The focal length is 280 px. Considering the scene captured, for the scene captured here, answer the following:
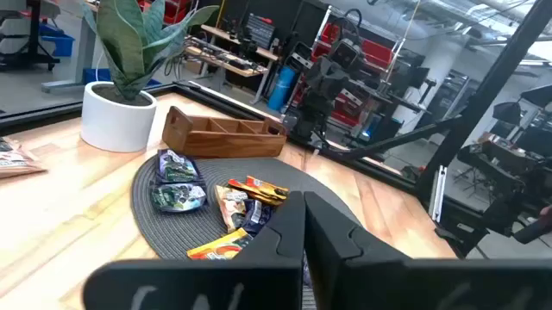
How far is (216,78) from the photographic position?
422.6 centimetres

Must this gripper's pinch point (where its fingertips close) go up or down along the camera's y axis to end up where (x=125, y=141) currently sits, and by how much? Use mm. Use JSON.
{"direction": "up", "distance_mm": 42}

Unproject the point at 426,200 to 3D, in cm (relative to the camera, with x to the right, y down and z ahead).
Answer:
(39.5, 11.4, 74.0)

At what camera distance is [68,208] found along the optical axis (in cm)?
28.3

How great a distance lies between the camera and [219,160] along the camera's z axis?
50.2 centimetres

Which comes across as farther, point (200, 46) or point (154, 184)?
point (200, 46)

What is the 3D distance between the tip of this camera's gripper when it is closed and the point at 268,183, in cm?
35.4

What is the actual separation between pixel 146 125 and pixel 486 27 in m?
5.590

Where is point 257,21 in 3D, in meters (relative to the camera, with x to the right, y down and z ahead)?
(-0.347, -2.271, 4.621)

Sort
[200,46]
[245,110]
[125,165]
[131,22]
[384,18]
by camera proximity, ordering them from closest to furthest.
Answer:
[131,22]
[125,165]
[245,110]
[200,46]
[384,18]

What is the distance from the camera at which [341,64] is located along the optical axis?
0.590 metres

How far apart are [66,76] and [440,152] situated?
3201mm

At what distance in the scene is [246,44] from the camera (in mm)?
4021

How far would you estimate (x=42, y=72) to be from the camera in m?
2.504

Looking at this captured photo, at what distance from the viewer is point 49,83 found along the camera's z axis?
228.7 cm

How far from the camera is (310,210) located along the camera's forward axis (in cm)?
8.8

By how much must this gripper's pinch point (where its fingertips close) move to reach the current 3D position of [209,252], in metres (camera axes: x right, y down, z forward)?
(-0.085, 0.084, 0.191)

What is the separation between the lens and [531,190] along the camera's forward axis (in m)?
0.703

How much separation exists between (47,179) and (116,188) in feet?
0.221

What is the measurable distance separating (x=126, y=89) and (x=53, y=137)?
0.116m

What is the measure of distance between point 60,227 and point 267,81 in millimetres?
4560

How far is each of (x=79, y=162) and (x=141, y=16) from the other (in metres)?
0.200

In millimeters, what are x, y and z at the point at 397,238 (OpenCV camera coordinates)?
(216, 148, 505)

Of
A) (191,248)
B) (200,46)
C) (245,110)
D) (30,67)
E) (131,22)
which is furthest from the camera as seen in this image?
(30,67)

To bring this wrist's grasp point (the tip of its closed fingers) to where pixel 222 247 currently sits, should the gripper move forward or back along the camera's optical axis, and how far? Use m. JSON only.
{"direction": "forward", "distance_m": 0.199}

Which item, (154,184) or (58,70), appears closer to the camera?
(154,184)

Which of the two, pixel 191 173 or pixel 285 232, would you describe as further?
pixel 191 173
